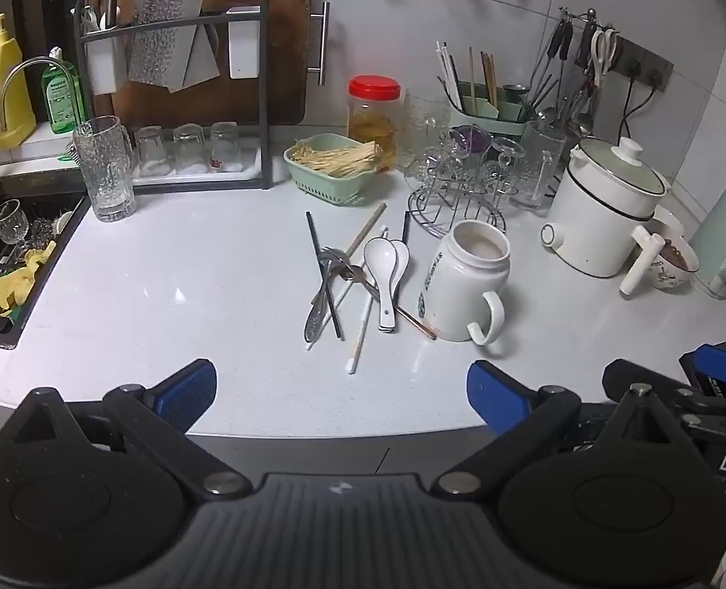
1. Tell me the distance from the viewpoint to the spot at (240, 270). I need it in cm. Leave out the unit.
50.1
2. Which would the camera see as farther away: the spot at (167, 95) or the spot at (570, 139)?
spot at (570, 139)
3. Distance, the spot at (174, 182) to the spot at (358, 70) (cm)? Leave out the unit.
39.2
4. distance camera the spot at (174, 182)
I need it in cm. Leave out the unit.
60.0
